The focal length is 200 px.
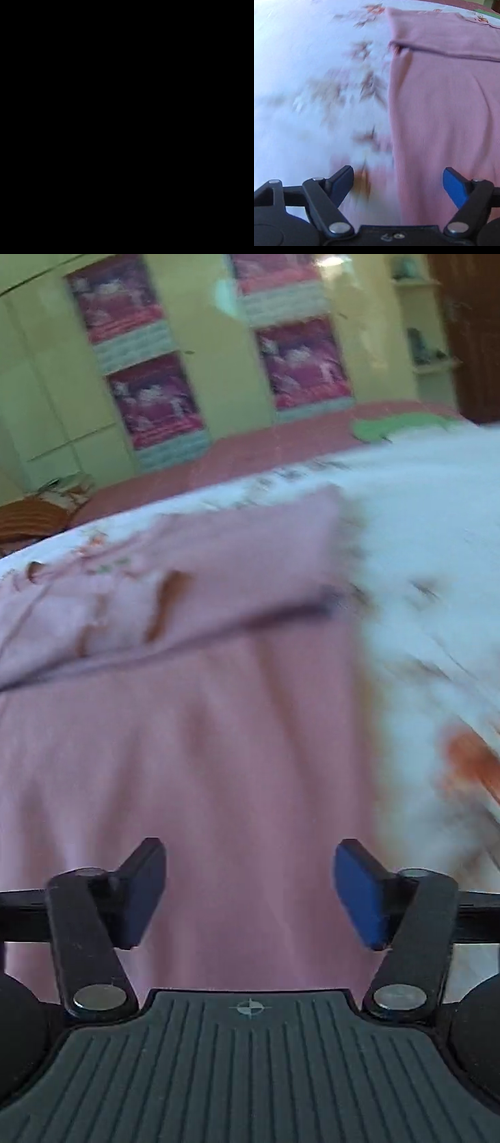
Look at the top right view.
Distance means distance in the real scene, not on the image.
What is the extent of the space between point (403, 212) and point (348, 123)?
97 mm

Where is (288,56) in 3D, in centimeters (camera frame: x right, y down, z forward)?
(-13.2, -9.6, 26.5)

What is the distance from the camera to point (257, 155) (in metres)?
0.155

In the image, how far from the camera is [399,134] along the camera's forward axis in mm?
179

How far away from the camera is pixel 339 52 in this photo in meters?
0.281

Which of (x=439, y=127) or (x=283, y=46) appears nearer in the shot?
(x=439, y=127)

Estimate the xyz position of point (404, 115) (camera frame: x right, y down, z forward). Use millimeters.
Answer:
(26, -8, 193)

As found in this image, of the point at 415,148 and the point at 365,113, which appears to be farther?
the point at 365,113

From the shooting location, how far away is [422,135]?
17.4 centimetres

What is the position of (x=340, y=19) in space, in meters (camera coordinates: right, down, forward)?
(-0.080, -0.213, 0.375)

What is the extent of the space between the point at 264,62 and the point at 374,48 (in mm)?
168

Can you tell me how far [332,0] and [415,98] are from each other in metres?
0.433

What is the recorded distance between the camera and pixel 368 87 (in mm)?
224

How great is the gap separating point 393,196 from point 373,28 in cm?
30.7

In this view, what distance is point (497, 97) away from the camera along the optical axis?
0.697ft

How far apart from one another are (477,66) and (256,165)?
29.9 cm

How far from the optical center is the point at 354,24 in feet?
1.172

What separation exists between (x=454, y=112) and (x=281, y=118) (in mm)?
175

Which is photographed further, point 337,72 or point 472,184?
point 337,72

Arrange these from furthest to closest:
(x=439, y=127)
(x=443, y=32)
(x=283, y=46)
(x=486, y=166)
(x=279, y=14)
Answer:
(x=279, y=14)
(x=443, y=32)
(x=283, y=46)
(x=439, y=127)
(x=486, y=166)

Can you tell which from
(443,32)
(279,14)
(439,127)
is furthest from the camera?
(279,14)

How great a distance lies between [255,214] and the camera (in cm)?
6.1

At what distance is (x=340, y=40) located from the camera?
0.310m
